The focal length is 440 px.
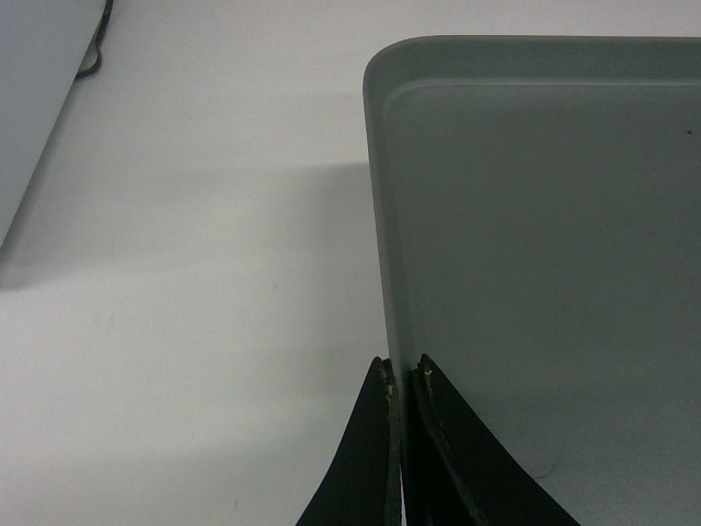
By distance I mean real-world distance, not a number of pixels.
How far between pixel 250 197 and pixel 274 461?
135 millimetres

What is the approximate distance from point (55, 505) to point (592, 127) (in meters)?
0.228

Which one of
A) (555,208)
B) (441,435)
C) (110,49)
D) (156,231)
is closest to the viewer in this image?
(441,435)

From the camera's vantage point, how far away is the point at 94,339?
0.605ft

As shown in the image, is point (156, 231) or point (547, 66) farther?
point (156, 231)

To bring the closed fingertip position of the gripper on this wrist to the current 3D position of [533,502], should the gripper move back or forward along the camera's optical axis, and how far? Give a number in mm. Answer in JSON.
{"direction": "back", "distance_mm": 38}

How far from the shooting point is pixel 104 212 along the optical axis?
0.223m

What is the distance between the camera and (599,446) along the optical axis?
9.9 cm

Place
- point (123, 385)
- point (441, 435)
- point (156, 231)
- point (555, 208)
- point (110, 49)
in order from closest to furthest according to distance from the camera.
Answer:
point (441, 435), point (555, 208), point (123, 385), point (156, 231), point (110, 49)

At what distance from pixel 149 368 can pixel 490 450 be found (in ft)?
0.475

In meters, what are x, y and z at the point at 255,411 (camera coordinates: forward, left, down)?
(0.168, 0.039, 0.054)

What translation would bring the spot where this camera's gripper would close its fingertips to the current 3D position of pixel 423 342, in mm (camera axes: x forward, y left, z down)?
(11, -8, -5)

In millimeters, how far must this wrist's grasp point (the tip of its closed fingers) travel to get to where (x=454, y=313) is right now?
25

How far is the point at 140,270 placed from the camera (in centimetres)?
20.4

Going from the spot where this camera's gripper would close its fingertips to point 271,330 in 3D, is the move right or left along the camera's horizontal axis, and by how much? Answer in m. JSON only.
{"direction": "left", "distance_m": 0.046}

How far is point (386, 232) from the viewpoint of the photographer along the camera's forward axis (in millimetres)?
132

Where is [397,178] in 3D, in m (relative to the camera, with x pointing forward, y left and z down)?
(0.145, -0.013, -0.031)

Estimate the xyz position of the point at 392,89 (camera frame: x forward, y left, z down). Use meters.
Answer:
(0.169, -0.013, -0.070)

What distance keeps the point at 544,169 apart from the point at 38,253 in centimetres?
21.8

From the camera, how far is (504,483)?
0.065 meters

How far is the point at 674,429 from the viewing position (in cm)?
10.2

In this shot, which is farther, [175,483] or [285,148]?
[285,148]

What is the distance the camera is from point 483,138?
0.512 ft

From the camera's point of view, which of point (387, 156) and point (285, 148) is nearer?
point (387, 156)

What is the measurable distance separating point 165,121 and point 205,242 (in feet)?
0.355

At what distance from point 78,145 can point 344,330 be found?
198 millimetres

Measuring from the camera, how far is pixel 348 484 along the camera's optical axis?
0.211ft
